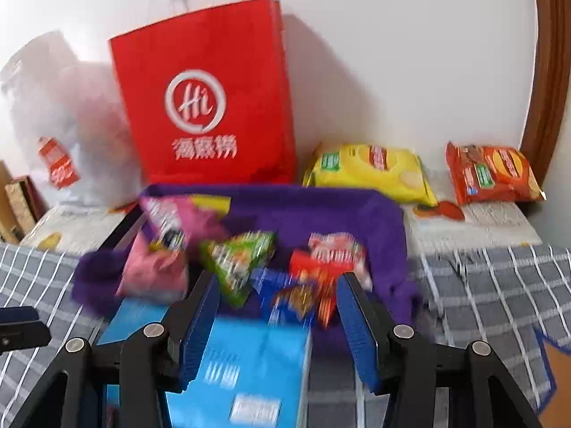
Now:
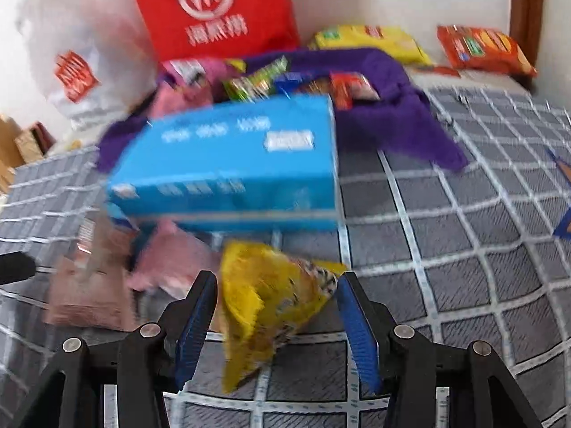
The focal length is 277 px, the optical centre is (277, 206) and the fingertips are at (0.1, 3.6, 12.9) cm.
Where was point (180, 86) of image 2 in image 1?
[155, 244]
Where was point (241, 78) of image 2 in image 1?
[221, 242]
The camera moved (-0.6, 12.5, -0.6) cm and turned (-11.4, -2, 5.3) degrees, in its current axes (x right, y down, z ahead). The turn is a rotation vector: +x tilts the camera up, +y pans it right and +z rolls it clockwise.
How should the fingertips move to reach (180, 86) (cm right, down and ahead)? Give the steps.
Match in image 1: (155, 244)
Lens distortion: too large to triangulate
Depth by eye ≈ 26.0 cm
Right of the camera ≈ -10.2 cm
Down from the camera ≈ -12.7 cm
From the fingertips = (right, down, depth) - fingertips = (-10.2, -12.7, 26.0) - (0.1, 3.6, 12.9) = (-10.3, -16.3, 13.1) cm
Between the fingers? no
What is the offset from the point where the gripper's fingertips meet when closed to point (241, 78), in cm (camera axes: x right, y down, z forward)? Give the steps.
Match in image 1: (221, 242)
Lens distortion: too large to triangulate
Depth by eye ≈ 27.4 cm
Right of the camera ≈ -3.8 cm
Down from the camera ≈ -13.9 cm
From the fingertips = (right, down, depth) - fingertips = (-3.8, -13.9, 27.4) - (0.1, 3.6, 12.9) = (-3.9, -17.5, 14.5) cm
Between the fingers? no
